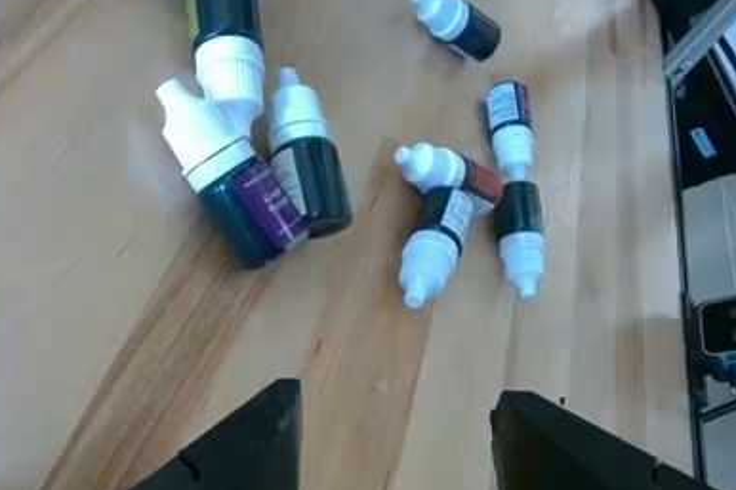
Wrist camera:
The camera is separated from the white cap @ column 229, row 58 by 13 centimetres.
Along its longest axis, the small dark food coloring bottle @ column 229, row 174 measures 4 centimetres.
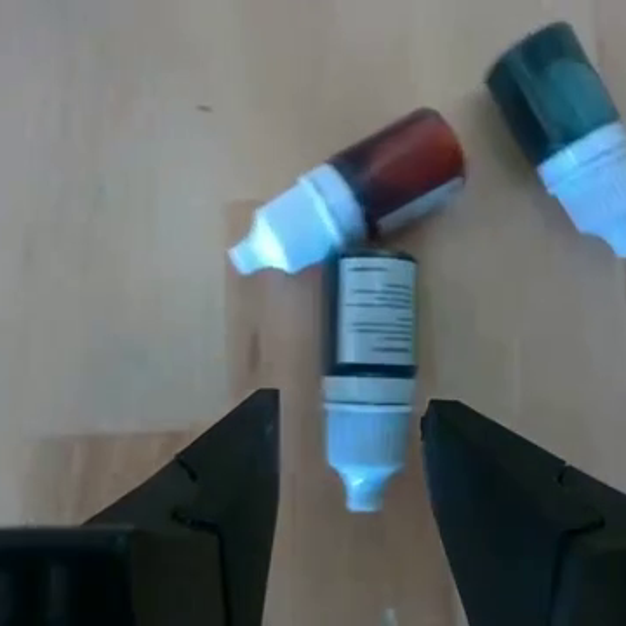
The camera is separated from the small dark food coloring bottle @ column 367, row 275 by 10 centimetres.
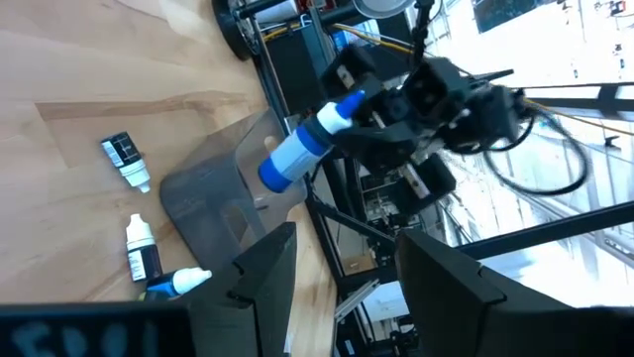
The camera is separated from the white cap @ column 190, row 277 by 19 centimetres.
